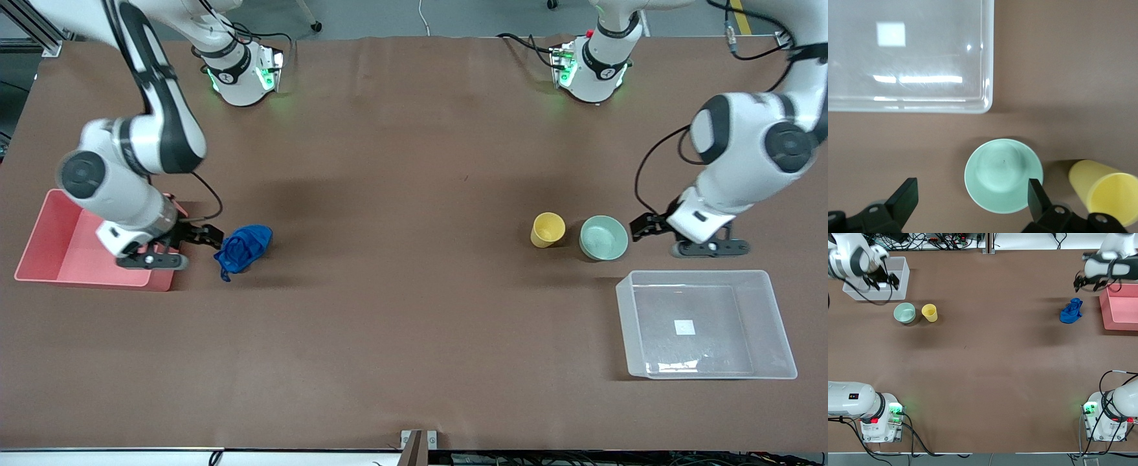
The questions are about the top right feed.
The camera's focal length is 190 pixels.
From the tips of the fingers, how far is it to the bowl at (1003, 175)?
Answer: 17.6 centimetres.
